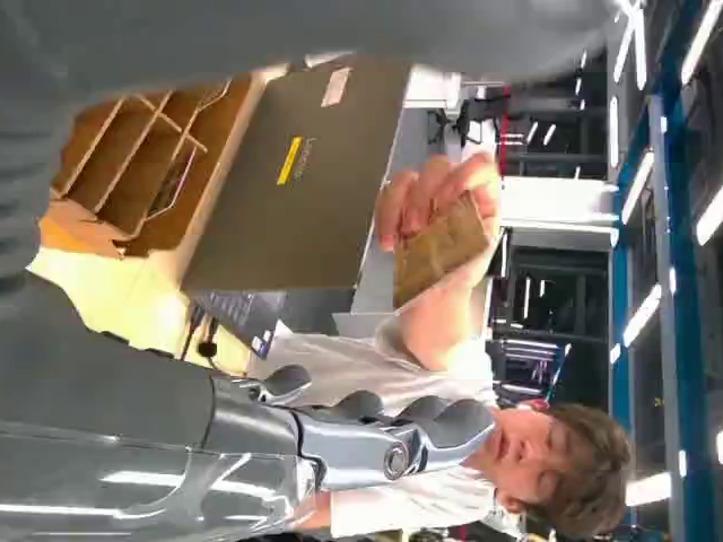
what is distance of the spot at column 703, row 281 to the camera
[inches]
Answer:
It's 146.6 in away.
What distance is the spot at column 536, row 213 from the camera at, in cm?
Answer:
That's 627.0 cm.
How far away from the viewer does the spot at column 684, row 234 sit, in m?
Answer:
About 3.924 m.
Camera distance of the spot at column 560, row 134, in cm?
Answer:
640.1 cm, roughly.
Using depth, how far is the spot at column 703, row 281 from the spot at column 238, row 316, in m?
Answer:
roughly 4.135 m
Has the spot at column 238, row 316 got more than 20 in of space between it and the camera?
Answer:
yes
